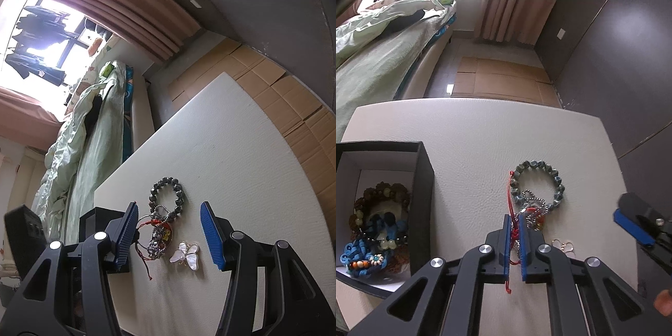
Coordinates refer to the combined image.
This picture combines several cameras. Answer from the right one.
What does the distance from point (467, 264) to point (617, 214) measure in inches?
6.05

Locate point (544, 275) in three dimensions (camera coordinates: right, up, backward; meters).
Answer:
(0.018, -0.049, -0.058)

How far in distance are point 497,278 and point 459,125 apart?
17.0 cm

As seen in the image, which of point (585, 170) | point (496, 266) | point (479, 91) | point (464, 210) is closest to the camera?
point (496, 266)

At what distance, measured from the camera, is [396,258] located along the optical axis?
0.094 m

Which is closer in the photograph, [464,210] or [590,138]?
[464,210]

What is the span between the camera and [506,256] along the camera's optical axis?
73 millimetres

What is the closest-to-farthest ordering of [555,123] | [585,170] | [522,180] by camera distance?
[522,180]
[585,170]
[555,123]

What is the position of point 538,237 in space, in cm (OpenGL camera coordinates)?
(2.1, -4.3, -9.0)

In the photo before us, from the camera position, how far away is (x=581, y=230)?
0.162m

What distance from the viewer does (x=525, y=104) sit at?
22.4 cm

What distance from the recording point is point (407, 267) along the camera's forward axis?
0.102 m

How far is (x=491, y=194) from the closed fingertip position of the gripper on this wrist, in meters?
0.041

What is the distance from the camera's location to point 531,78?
39.76 inches

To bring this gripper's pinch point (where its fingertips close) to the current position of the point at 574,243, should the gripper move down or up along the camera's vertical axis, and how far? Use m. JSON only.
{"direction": "down", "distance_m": 0.043}

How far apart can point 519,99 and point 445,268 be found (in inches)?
37.10

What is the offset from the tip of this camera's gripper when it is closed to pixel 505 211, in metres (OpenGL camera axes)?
(-0.008, -0.002, -0.027)

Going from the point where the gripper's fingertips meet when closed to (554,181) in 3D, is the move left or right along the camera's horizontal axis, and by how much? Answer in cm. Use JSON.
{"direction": "right", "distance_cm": 5.1}

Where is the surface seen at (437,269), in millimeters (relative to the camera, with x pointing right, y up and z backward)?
(-31, -45, -56)

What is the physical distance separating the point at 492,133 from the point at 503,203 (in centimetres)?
8.4

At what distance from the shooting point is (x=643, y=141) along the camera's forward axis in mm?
414

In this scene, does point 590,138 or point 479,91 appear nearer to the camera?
point 590,138

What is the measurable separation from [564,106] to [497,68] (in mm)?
551

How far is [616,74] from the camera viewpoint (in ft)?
1.600

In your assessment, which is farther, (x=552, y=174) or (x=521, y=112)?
(x=521, y=112)

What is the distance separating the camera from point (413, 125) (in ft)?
0.563

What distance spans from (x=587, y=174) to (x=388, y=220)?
0.771 ft
